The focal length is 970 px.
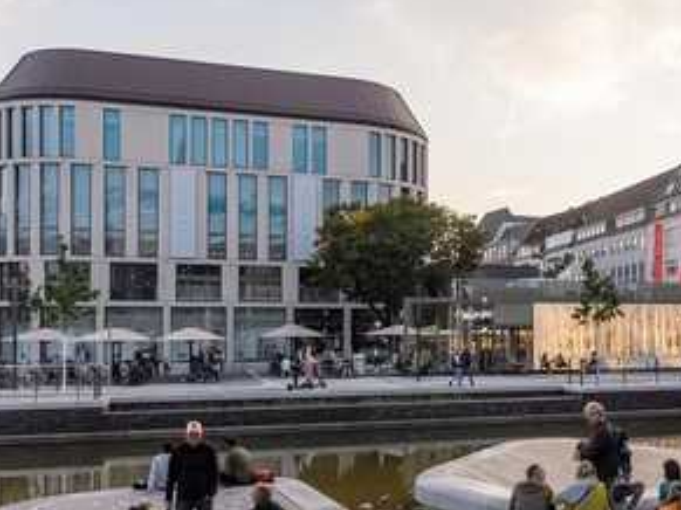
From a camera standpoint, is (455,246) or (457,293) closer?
(457,293)

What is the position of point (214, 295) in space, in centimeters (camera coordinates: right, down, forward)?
(-830, 285, 7047)

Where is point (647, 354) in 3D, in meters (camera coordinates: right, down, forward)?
(14.59, 4.79, 44.67)

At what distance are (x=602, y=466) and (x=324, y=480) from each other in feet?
33.9

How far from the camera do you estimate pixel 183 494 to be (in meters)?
12.8

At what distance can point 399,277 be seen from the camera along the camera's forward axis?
58200 millimetres

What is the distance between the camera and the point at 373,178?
7457 cm

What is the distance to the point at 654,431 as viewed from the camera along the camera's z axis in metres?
30.7

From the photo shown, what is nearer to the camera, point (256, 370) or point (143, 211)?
point (256, 370)

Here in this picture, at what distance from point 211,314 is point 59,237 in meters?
10.7

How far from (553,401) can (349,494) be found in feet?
48.0

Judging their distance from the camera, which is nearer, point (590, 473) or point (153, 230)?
point (590, 473)

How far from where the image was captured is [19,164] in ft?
229

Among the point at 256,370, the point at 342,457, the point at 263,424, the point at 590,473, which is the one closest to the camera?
the point at 590,473

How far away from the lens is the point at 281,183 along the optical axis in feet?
239

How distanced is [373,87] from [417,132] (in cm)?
488

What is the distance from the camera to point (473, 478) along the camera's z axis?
1821 cm

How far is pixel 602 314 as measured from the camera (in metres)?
42.8

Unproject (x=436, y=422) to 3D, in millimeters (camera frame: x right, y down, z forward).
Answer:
(3161, 5471, 31731)

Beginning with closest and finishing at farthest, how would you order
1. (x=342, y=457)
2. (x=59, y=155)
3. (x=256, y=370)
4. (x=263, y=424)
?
(x=342, y=457) → (x=263, y=424) → (x=256, y=370) → (x=59, y=155)

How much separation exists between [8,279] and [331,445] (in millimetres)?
45122

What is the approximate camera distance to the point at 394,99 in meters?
78.9

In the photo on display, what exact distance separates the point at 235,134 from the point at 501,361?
3453cm
